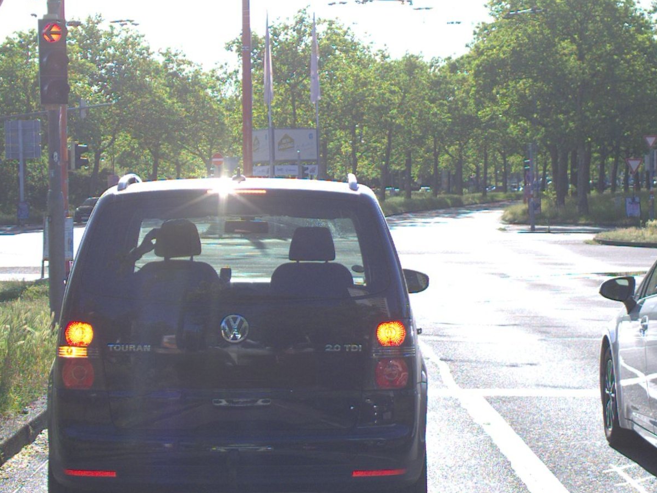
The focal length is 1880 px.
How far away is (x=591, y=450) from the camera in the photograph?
11.7 metres

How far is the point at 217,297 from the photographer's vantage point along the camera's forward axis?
31.9ft

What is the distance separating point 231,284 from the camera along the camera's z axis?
9.73m

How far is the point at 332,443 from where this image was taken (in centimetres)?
792

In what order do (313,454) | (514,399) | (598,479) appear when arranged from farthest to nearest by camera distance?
(514,399), (598,479), (313,454)

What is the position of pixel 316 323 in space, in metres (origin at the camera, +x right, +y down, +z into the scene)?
(-0.05, 0.33, 8.03)

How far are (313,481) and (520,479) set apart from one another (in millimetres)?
2857

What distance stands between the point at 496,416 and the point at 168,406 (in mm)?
5771

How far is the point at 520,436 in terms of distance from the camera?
40.7 feet

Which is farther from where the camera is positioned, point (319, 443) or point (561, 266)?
point (561, 266)

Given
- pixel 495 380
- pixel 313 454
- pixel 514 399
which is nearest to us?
pixel 313 454

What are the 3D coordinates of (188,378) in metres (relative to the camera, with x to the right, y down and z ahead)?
(-0.57, 0.53, 7.63)

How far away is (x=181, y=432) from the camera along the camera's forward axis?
26.2ft

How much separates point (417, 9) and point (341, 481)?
31.3m

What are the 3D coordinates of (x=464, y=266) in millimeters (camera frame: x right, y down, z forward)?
(3040, 439, 42325)

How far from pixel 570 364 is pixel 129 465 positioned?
10.5 metres

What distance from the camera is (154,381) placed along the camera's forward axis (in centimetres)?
799

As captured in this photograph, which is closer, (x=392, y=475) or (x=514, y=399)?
(x=392, y=475)

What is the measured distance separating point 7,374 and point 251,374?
19.3 ft

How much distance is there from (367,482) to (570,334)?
14.4 m

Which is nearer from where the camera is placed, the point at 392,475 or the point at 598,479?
the point at 392,475

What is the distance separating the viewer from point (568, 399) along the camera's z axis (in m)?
14.7

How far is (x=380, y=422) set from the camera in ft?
26.3
